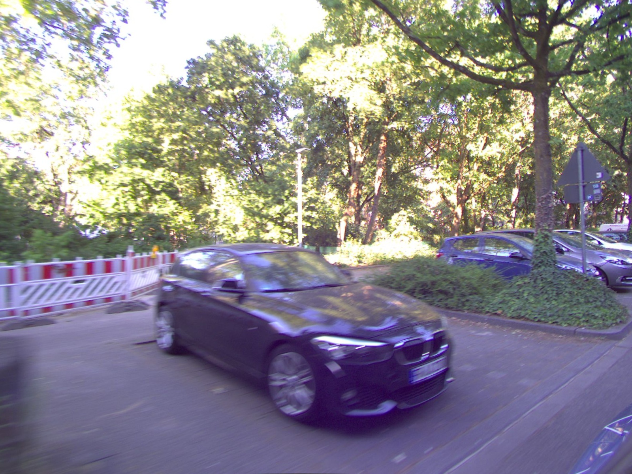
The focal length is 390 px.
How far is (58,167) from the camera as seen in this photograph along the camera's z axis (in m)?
35.1

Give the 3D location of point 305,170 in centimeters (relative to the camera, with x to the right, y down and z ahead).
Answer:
(-64, -387, 2354)

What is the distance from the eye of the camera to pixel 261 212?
1535 centimetres

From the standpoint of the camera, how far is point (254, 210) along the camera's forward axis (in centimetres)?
1516

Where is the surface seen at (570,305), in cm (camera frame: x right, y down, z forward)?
(406, 105, 643)

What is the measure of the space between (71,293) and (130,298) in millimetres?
2561

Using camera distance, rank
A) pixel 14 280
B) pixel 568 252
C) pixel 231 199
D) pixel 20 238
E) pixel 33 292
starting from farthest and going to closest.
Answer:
pixel 231 199 > pixel 20 238 > pixel 33 292 > pixel 568 252 > pixel 14 280

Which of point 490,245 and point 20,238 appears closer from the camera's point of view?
point 490,245

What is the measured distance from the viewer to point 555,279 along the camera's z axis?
22.4 feet

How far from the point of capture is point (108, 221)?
1508 cm

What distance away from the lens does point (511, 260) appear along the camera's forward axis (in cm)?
912

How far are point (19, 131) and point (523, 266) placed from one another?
1653 inches

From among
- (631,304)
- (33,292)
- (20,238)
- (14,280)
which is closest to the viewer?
(14,280)

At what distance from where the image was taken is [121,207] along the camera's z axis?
1308 cm

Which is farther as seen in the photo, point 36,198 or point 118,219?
point 36,198

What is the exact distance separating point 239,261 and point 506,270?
722 cm

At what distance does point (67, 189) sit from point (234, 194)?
96.9ft

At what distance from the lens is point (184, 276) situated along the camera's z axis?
5091 mm

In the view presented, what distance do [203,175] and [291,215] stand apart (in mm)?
4272

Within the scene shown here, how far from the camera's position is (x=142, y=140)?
47.5ft

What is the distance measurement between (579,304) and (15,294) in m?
11.9

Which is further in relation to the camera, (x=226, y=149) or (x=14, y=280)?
(x=226, y=149)

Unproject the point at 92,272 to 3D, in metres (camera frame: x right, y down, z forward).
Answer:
(-4.54, 0.69, 7.81)
